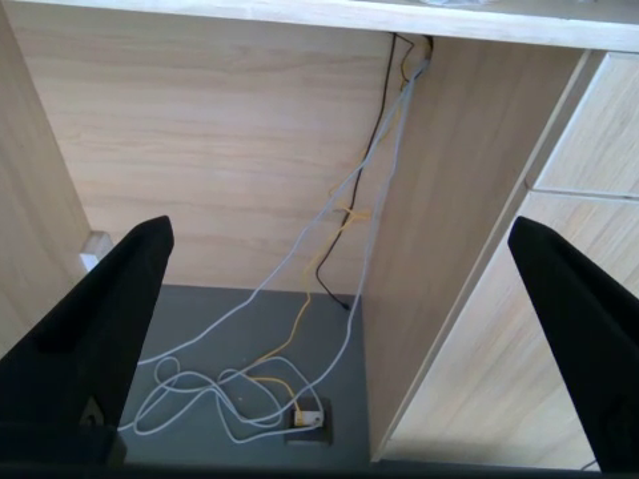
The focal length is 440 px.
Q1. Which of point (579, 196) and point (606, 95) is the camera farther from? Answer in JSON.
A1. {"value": "point (579, 196)"}

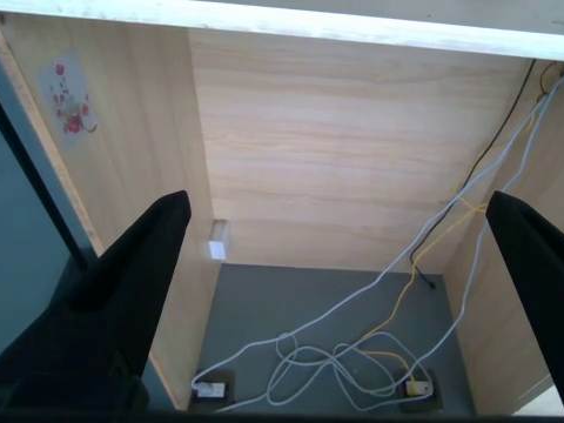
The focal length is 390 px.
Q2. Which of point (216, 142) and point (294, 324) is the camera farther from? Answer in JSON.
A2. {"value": "point (294, 324)"}

